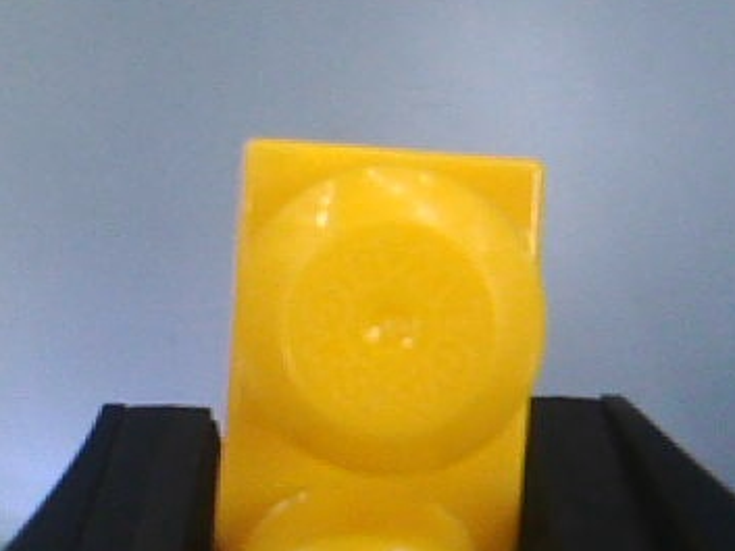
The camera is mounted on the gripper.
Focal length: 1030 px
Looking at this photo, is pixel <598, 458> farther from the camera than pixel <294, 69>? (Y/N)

N

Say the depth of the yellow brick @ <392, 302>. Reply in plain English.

0.108 m or so.

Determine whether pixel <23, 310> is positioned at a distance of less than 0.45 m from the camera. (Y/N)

N

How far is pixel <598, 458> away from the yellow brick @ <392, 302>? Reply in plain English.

Looks like 0.028 m.

